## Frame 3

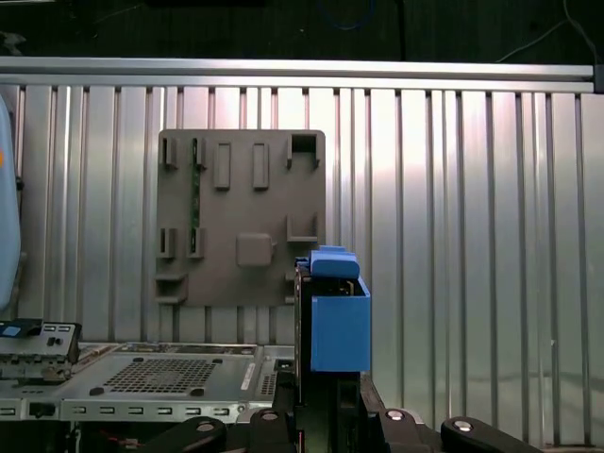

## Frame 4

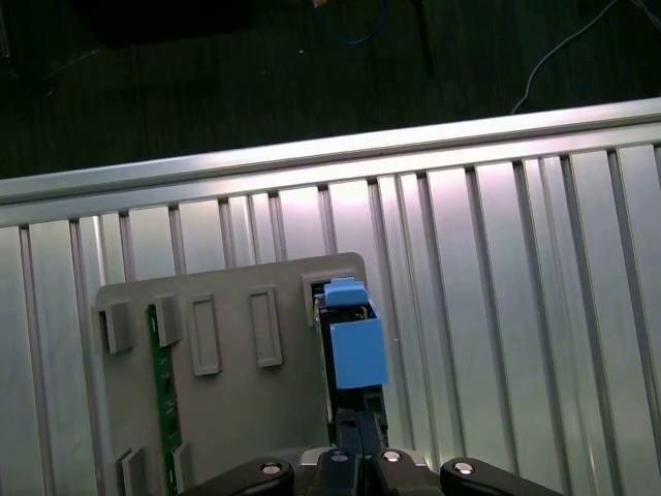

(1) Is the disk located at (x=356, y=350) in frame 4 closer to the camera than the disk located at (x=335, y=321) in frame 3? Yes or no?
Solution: no
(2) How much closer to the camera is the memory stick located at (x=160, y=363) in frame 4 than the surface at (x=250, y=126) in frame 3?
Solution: 0.18 m
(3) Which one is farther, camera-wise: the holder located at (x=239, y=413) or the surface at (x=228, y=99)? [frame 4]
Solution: the surface at (x=228, y=99)
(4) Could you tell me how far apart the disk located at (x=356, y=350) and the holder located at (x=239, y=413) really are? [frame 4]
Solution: roughly 0.19 m
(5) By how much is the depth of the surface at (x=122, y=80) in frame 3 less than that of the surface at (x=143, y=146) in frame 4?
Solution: 0.67 m
